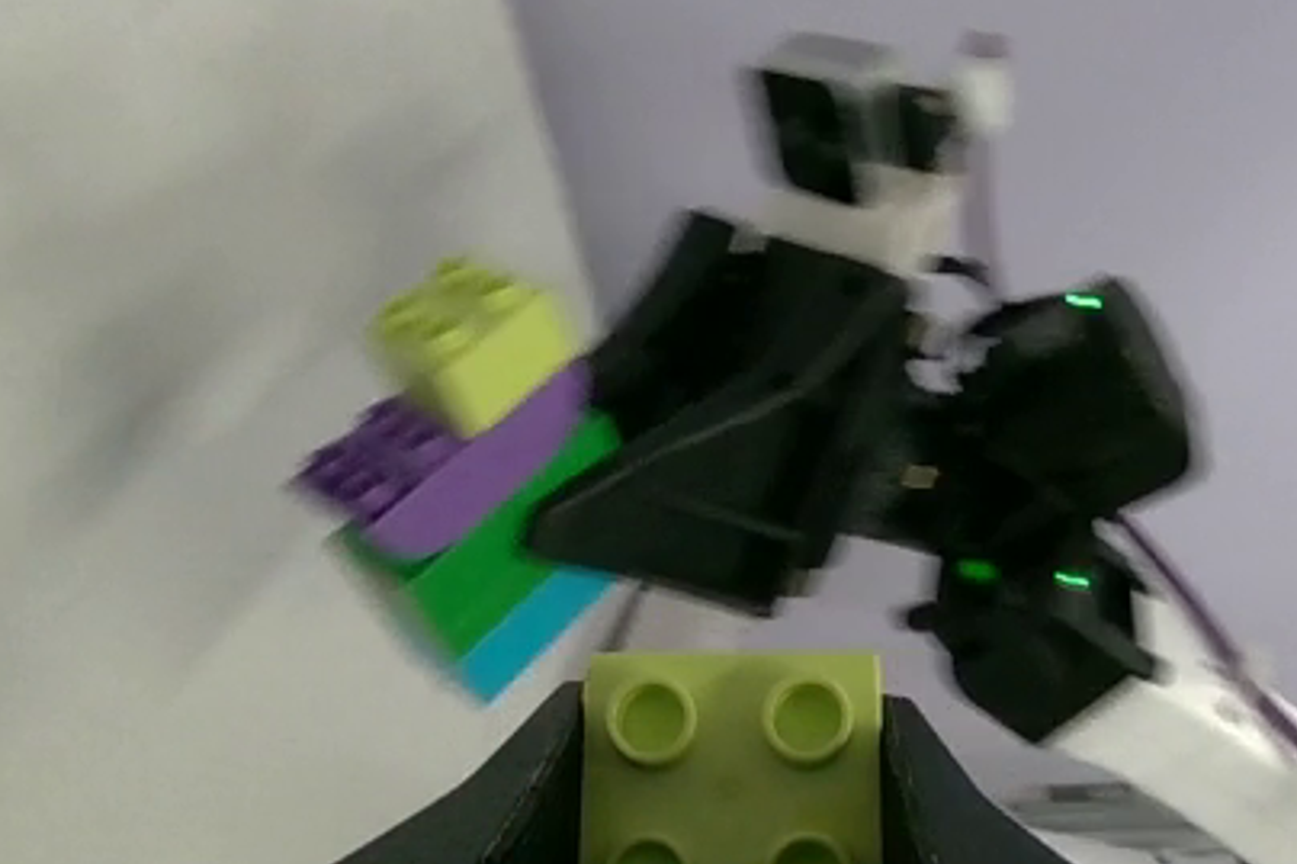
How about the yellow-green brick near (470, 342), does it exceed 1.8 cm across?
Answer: Yes
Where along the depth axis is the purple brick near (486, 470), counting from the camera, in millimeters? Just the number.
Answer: 283
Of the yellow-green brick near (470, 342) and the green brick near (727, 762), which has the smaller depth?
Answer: green brick
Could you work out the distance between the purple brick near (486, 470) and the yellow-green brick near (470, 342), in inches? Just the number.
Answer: 1.2
